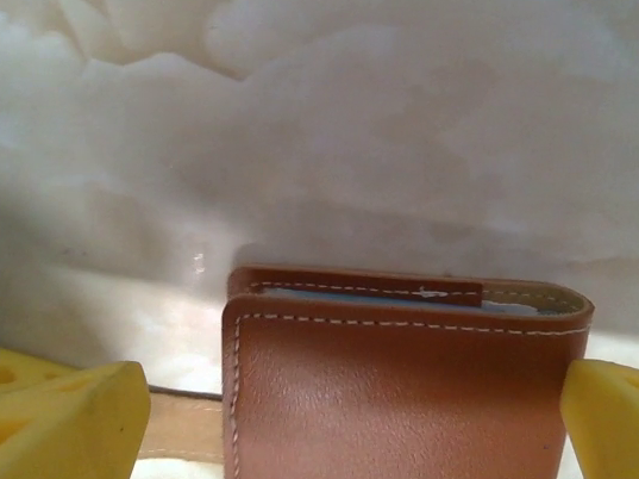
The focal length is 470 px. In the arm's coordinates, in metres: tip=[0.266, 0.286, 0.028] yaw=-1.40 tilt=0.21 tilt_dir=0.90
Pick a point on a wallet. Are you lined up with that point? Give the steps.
Wallet: pixel (368, 379)
Going straight down, the gripper lands at: (357, 378)
Offset right in the picture ≈ 0.002 m
Offset up in the picture ≈ 0.001 m
Picture right, in the arm's axes = (cos(yaw), sin(yaw)) = (cos(-1.40), sin(-1.40)) = (0.170, -0.985)
Picture up, in the arm's axes = (-sin(yaw), cos(yaw)) = (0.985, 0.170)
Move = offset right × picture right + offset up × picture up = 0.002 × (0.170, -0.985) + 0.001 × (0.985, 0.170) = (0.001, -0.002) m
Goal = tip + move = (0.266, 0.286) + (0.001, -0.002) = (0.267, 0.284) m
Distance to move = √(0.001² + (-0.002)²) = 0.002 m
Lined up (within 0.02 m)? 0.002 < 0.02, so yes
